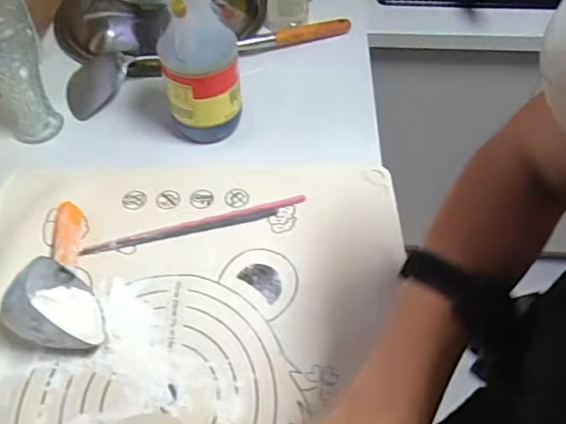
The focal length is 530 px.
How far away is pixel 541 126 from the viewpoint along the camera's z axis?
33.4 centimetres

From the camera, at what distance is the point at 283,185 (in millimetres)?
600

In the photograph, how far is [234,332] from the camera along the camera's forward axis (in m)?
0.495

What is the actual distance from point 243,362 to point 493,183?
0.859 ft

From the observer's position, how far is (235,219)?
56.5cm

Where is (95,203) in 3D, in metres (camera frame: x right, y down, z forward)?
(-0.209, -0.011, 0.581)

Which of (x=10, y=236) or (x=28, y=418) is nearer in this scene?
(x=28, y=418)

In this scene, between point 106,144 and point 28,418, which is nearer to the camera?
point 28,418

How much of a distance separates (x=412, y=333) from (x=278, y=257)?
22.5cm

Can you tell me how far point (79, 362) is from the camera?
472mm

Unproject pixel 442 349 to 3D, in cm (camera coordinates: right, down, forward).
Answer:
(9.6, 8.3, 32.8)

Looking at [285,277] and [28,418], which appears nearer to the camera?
[28,418]

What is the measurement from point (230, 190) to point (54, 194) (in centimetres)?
20.1

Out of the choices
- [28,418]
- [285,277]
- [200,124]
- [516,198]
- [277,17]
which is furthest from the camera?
[277,17]

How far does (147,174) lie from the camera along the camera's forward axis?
0.603m

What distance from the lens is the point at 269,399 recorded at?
0.460m

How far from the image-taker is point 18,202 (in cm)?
58.5

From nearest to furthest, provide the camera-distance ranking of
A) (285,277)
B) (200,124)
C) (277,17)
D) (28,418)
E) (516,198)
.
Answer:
1. (516,198)
2. (28,418)
3. (285,277)
4. (200,124)
5. (277,17)

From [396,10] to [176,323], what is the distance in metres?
0.771

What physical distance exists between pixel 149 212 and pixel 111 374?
0.586 feet

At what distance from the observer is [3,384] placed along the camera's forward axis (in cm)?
46.2

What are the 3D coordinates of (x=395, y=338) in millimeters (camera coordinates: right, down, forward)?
(70, 78, 336)

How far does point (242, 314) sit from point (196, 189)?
6.38 inches
